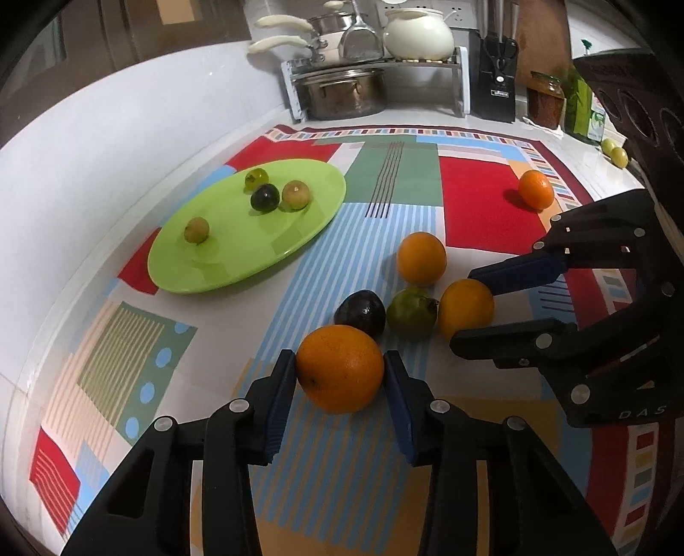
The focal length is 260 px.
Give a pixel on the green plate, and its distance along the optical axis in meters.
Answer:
[240,252], 0.213 meters

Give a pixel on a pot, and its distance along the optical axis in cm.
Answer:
[342,94], 44.3 cm

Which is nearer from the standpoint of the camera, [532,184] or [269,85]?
[532,184]

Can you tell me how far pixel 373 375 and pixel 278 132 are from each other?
508 mm

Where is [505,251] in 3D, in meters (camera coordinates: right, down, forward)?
(0.127, -0.030, 0.170)

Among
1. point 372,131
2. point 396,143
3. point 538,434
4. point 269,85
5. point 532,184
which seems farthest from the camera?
point 269,85

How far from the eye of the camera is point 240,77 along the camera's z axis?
0.354m

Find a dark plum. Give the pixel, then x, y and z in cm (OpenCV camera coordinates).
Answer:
(361, 312), at (1.1, 1.1, 13.0)

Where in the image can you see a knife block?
(496, 86)

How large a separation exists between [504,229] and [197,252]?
11.05 inches

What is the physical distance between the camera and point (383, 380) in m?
0.112

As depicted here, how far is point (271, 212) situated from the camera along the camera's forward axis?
24.9 cm

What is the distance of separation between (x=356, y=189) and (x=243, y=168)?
20.8 cm

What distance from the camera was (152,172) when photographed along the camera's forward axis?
0.260 meters

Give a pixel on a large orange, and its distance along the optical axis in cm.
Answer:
(340,370), 10.0 cm

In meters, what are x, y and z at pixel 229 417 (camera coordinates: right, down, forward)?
(-0.033, 0.039, 0.068)

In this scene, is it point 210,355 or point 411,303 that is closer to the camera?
point 411,303

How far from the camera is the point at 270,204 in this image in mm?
240

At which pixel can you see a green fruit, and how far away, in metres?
[411, 313], 0.125 metres

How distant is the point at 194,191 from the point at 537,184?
416 millimetres

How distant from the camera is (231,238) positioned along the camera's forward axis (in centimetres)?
23.2

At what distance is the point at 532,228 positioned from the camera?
0.594ft

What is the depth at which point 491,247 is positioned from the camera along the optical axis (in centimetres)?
17.5
